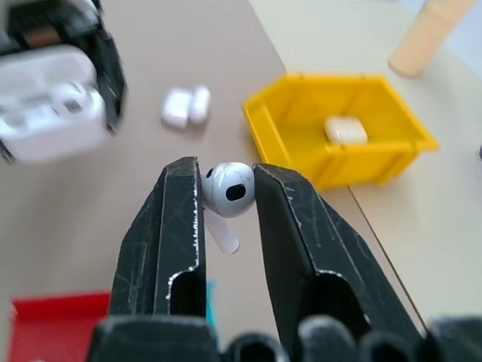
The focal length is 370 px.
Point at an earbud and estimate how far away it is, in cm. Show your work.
Position in the image: (229, 183)
Opposite edges: (228, 163), (228, 217)
Apparent size = 217 - 163 = 54 px
True size ≈ 1.4 cm
Distance = focal length · true size / apparent size = 370 · 1.4 / 54 = 9.6 cm
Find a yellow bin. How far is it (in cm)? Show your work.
Position in the image: (287, 114)
Opposite edges: (251, 132), (427, 132)
Apparent size = 427 - 251 = 176 px
True size ≈ 18.7 cm
Distance = focal length · true size / apparent size = 370 · 18.7 / 176 = 39.3 cm
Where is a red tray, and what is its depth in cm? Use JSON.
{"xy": [53, 328], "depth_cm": 26.7}
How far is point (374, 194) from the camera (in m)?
0.415
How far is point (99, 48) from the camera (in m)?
0.223
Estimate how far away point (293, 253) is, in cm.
6.5
